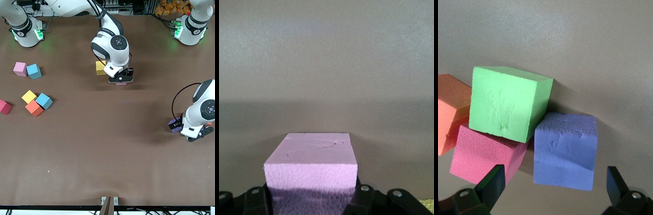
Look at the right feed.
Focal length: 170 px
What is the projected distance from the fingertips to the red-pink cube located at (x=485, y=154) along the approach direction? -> ~1.1 cm
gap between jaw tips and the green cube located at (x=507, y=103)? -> ~8.1 cm
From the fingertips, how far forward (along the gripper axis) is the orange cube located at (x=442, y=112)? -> ~0.9 cm
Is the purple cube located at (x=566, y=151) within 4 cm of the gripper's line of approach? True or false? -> True
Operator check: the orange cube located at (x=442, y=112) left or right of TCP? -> Left
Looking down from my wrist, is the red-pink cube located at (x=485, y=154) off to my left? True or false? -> True
